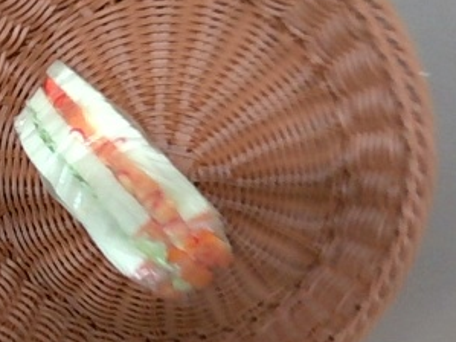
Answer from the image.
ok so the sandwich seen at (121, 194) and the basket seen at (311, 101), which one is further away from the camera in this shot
the basket
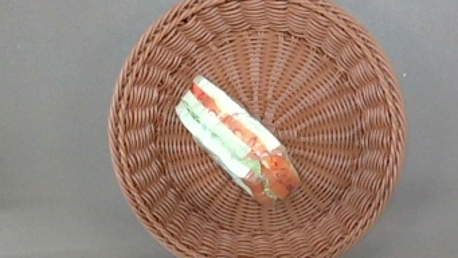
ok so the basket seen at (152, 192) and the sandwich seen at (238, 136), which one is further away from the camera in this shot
the basket
